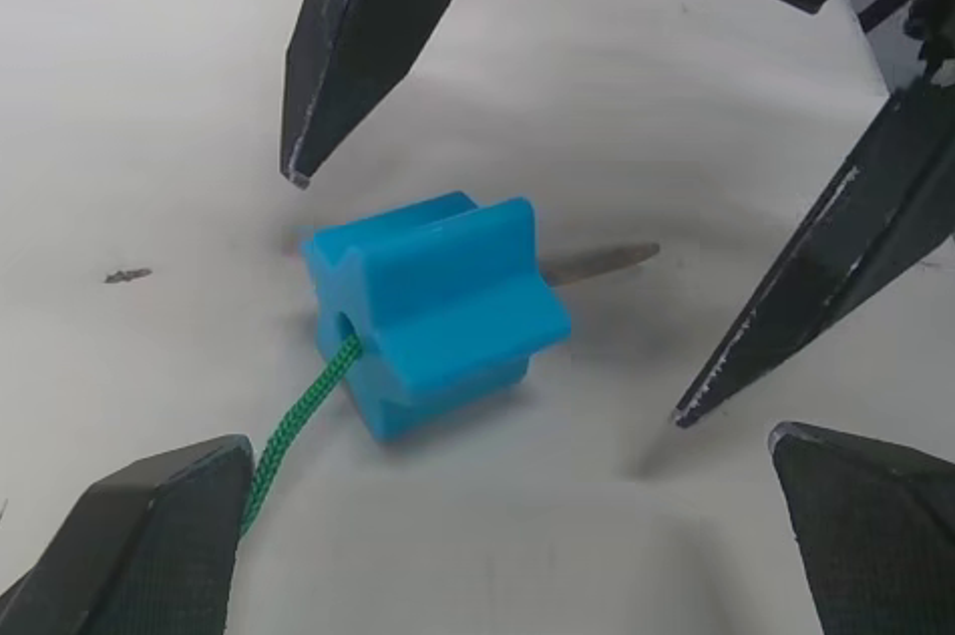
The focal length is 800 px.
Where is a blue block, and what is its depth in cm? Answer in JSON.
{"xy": [445, 296], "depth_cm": 11.1}
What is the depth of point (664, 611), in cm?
11.1
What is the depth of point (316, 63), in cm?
12.4
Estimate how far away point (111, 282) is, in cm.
13.6
